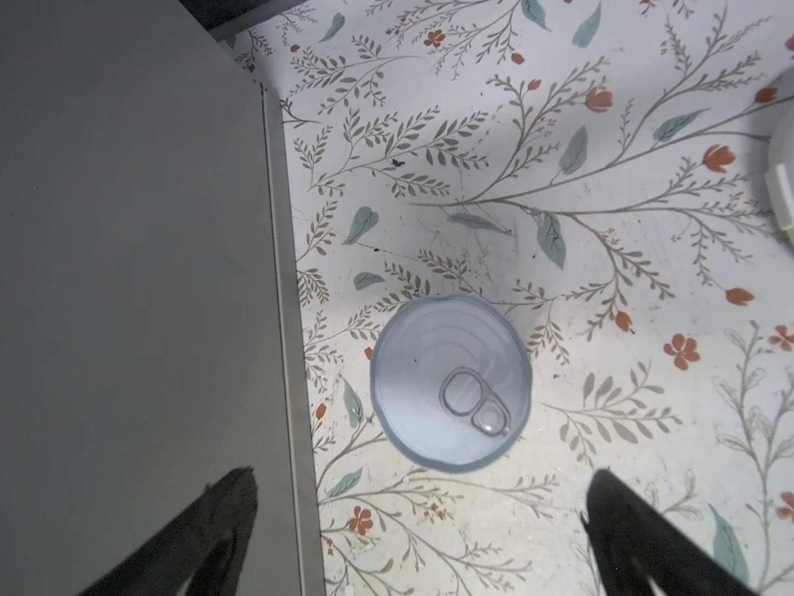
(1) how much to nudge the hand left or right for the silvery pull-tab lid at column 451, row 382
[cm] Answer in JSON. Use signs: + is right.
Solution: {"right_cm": 1.6}
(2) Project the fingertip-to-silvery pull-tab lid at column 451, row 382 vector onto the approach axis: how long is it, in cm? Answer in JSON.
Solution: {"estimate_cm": 5.9}
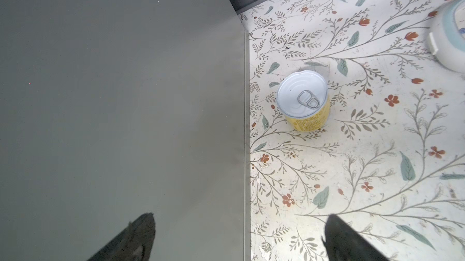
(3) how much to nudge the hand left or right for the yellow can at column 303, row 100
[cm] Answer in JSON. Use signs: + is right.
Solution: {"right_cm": 9.8}
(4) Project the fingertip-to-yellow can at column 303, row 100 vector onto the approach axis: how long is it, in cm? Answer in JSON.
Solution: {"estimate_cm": 18.3}
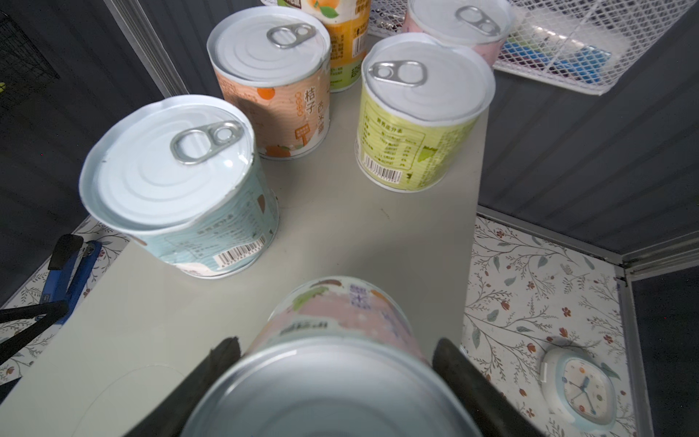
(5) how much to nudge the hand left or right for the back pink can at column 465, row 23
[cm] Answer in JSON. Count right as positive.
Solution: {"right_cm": 9.1}
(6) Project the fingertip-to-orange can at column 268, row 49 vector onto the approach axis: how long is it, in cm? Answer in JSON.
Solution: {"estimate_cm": 11.7}
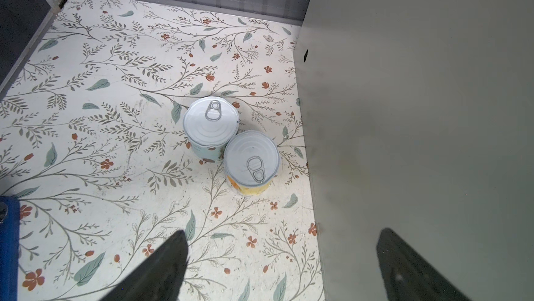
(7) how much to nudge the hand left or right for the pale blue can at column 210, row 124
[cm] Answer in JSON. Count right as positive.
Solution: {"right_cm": -9.7}
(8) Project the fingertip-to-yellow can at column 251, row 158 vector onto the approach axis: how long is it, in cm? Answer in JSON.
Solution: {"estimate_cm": 16.5}
